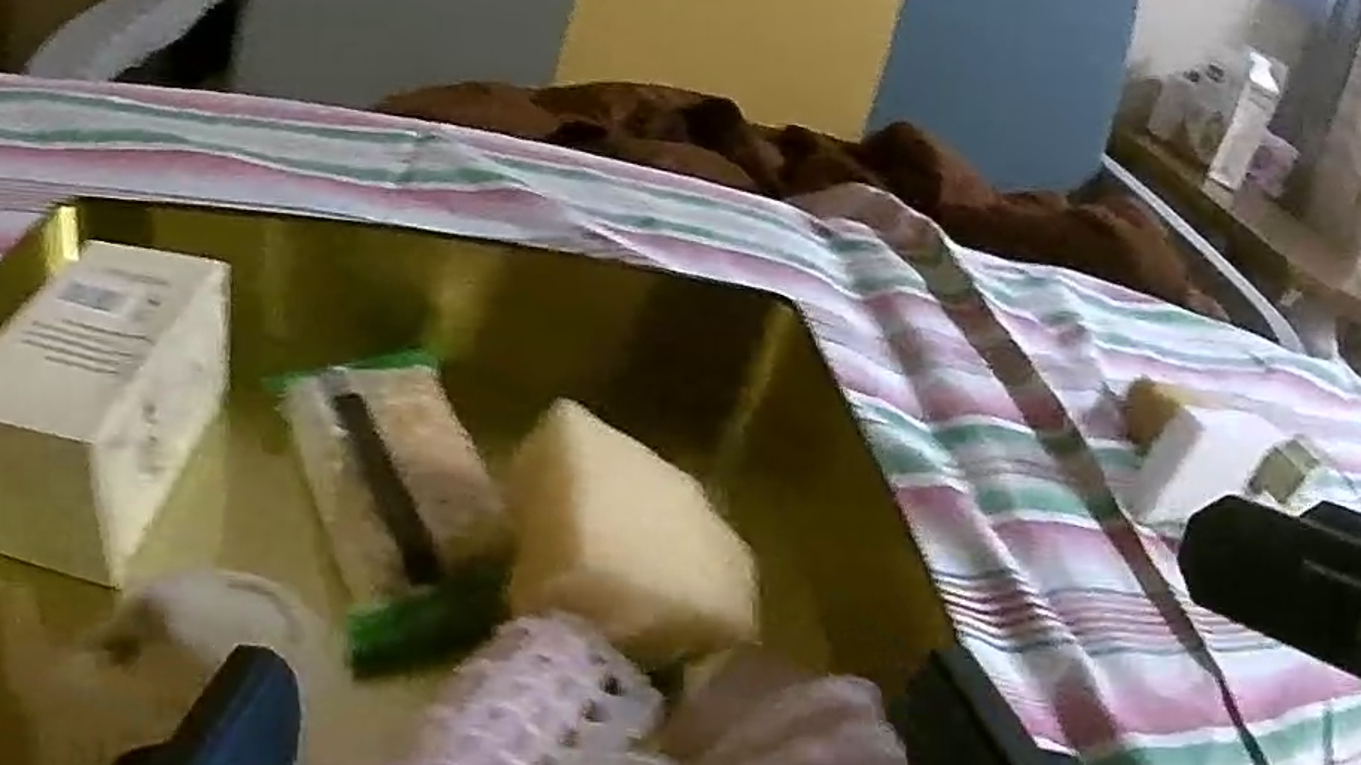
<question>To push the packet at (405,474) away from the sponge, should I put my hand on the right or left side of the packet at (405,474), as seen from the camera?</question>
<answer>right</answer>
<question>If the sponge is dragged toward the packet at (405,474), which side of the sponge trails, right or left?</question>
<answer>right</answer>
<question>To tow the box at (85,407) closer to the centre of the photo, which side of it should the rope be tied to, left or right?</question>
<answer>right</answer>
